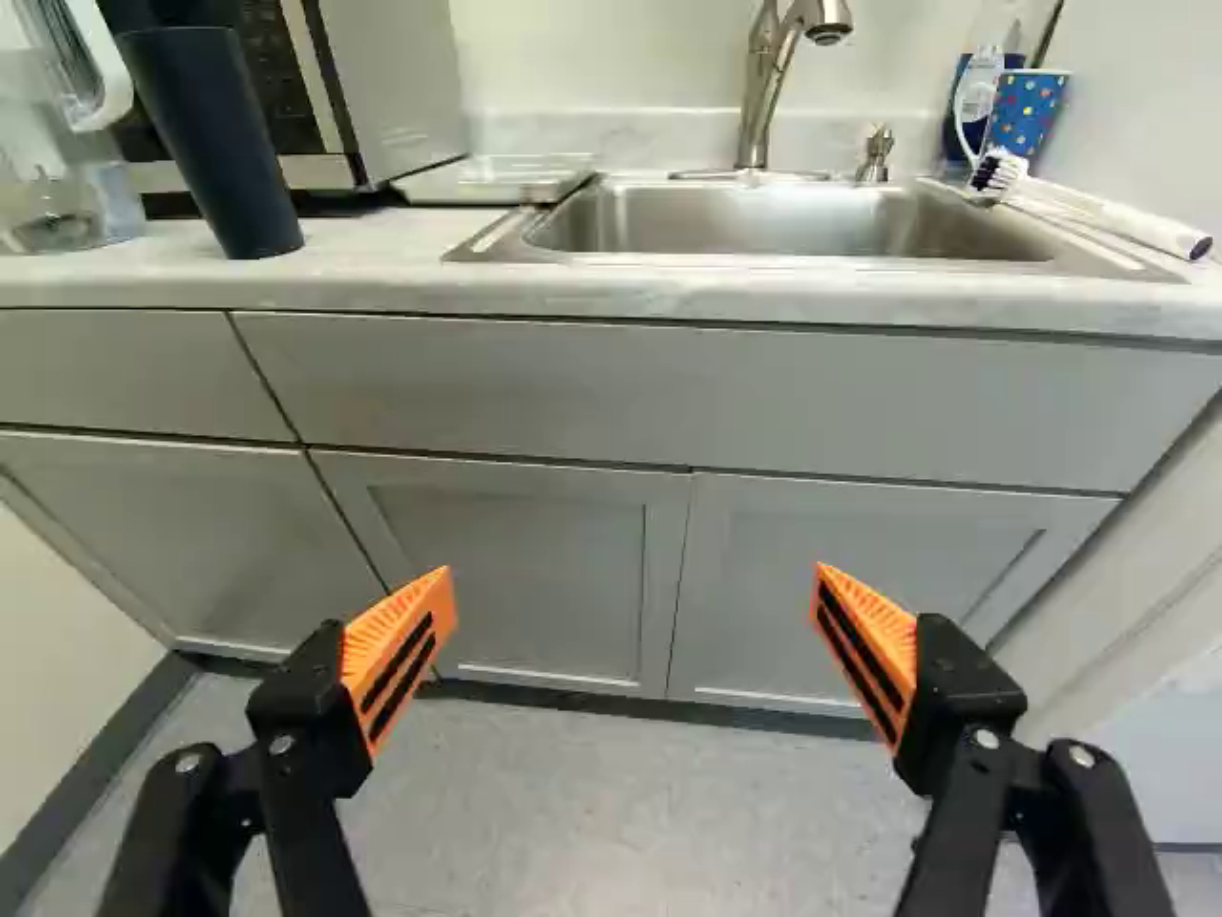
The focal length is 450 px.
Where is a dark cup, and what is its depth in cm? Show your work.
Pixel: (216, 142)
Edge pixels: (171, 153), (263, 122)
Span in the image = √((263 - 171)² + (153 - 122)²) = 97 px
Real span ≈ 7.5 cm
Distance from the camera = focal length · real span / span in the image = 450 · 7.5 / 97 = 34.8 cm
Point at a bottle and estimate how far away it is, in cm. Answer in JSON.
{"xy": [978, 86], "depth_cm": 59.7}
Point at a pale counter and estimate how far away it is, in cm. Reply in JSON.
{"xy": [365, 279], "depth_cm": 36.1}
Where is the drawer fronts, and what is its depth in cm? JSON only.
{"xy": [688, 400], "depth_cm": 38.8}
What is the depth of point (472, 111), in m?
0.733
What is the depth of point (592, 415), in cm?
40.6
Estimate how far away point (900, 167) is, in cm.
71.2
